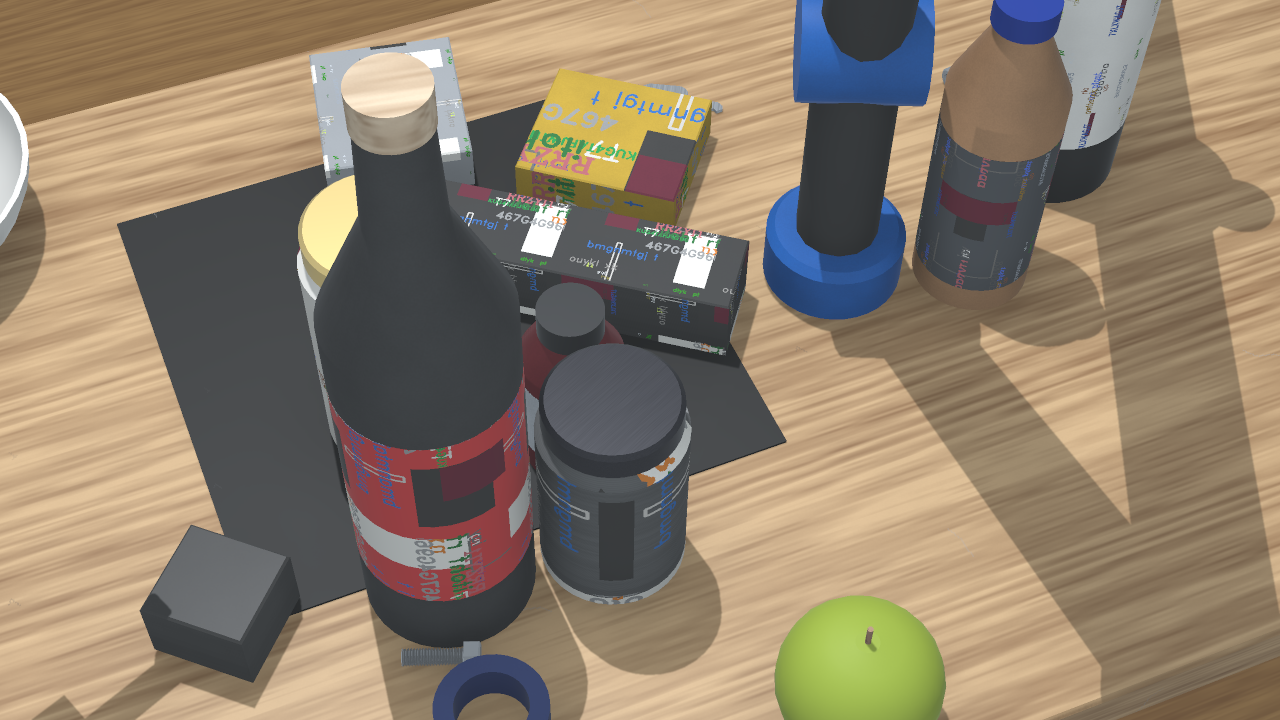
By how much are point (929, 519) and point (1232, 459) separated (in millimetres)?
150

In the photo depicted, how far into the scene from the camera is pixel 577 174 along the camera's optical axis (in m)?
0.97

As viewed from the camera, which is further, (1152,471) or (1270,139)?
(1270,139)

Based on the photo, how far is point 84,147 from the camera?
101.3 centimetres

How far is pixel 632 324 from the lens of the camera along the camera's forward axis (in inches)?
36.60

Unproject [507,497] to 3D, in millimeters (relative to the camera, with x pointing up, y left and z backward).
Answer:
(-55, 53, -765)

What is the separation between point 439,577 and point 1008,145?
12.53 inches

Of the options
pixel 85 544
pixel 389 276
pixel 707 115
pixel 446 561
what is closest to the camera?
pixel 389 276

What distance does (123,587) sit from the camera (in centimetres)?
85.0

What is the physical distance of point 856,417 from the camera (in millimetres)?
911

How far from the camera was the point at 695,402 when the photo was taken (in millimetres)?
914

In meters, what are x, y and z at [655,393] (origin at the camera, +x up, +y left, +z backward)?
(-0.014, -0.006, -0.775)

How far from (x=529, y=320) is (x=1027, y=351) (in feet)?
0.80

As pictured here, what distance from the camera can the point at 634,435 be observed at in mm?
762

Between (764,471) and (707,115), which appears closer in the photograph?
(764,471)

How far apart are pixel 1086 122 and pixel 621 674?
36.4cm

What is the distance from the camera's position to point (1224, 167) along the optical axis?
1013mm
